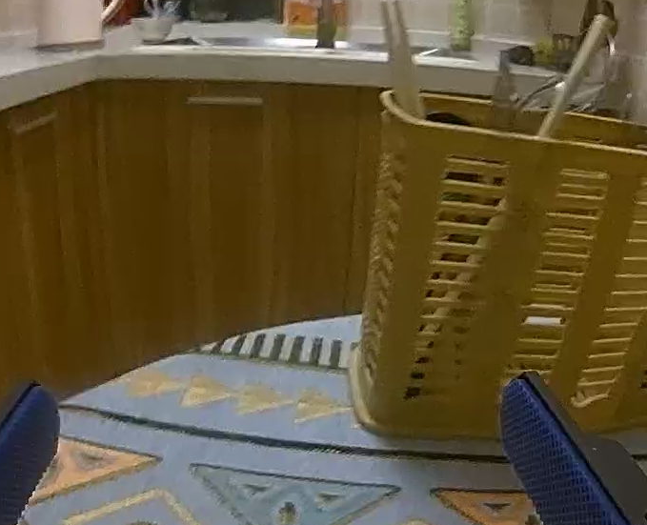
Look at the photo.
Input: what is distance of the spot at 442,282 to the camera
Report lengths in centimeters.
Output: The depth is 23.9 cm.
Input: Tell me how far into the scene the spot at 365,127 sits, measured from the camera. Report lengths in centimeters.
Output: Roughly 108.5 cm from the viewpoint.
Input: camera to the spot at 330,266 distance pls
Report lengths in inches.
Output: Close to 47.5 in.
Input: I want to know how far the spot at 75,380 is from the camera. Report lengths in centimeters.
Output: The spot at 75,380 sits about 110.1 cm away.
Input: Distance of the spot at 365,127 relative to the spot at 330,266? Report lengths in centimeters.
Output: Straight line: 29.6 cm.
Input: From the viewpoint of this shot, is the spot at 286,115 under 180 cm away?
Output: Yes
